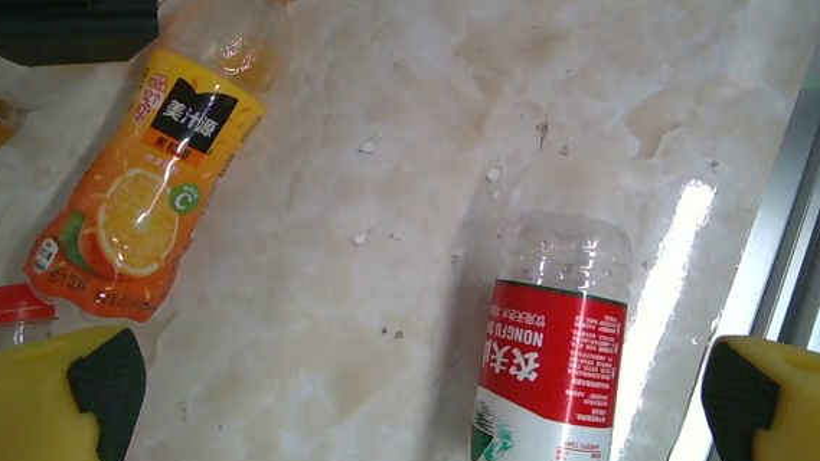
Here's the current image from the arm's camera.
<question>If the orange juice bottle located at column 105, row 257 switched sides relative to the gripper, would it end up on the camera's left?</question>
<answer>No.</answer>
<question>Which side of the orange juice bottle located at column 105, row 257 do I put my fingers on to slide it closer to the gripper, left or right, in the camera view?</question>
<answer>Left.</answer>
